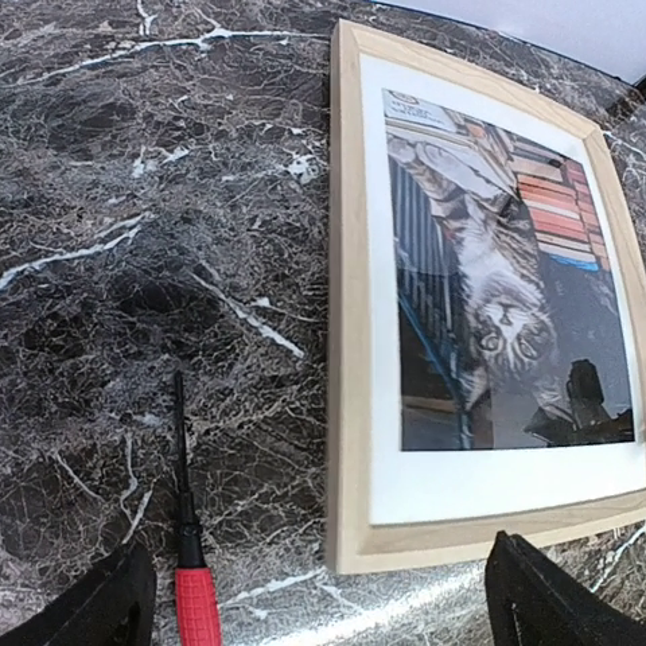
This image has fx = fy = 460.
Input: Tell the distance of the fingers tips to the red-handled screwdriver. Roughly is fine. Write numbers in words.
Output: One hundred fifty-eight millimetres.
